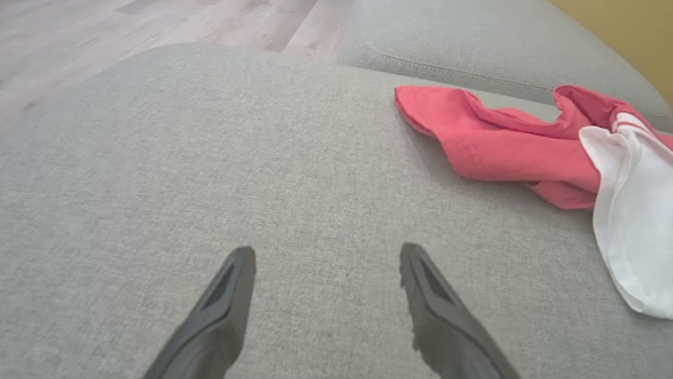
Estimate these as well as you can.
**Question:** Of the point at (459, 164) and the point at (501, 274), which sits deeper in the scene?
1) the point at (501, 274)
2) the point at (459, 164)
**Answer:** 2

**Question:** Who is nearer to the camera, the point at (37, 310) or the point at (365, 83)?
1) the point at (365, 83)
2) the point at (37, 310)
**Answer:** 2

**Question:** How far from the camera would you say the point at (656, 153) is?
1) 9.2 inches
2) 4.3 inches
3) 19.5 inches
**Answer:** 1

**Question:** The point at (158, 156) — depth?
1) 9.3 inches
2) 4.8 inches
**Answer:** 1

